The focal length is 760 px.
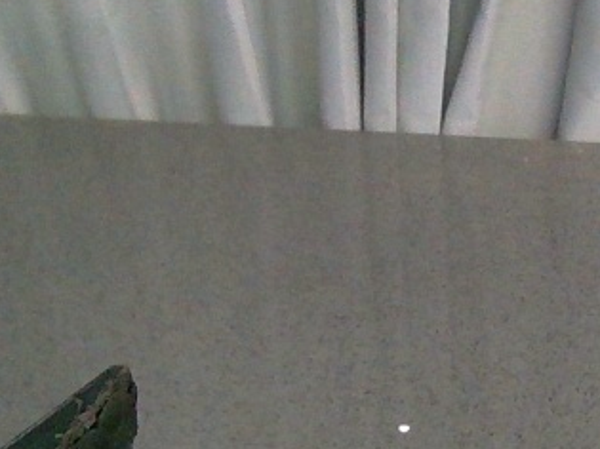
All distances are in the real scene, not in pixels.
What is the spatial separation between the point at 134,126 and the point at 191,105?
0.059 meters

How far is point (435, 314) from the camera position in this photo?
1.533 feet

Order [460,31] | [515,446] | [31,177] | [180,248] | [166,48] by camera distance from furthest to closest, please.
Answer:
[166,48], [31,177], [460,31], [180,248], [515,446]

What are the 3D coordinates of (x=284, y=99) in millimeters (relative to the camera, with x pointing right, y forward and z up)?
(-13, 731, 119)

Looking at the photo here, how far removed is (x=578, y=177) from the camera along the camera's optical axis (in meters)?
0.598

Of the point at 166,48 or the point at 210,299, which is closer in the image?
the point at 210,299

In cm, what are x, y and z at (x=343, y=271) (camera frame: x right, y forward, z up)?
(3.1, 51.7, -3.2)

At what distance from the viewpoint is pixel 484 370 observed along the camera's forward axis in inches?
16.57

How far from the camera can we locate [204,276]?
0.528 m

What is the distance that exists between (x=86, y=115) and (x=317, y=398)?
48.5 centimetres

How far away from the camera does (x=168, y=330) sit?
0.480 m

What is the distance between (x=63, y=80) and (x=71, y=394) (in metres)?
0.434

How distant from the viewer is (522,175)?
2.004ft

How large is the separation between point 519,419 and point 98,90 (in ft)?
1.766

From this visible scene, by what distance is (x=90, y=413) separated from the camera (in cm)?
8.9

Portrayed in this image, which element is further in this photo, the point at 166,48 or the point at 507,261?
the point at 166,48

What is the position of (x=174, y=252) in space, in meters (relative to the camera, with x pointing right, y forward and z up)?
(-0.088, 0.557, -0.020)

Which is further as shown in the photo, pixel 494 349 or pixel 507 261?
pixel 507 261

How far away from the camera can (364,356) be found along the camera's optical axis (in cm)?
44.1

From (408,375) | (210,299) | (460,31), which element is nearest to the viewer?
(408,375)

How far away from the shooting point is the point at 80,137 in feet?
2.452

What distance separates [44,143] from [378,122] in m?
0.315

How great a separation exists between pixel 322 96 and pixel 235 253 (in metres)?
0.215
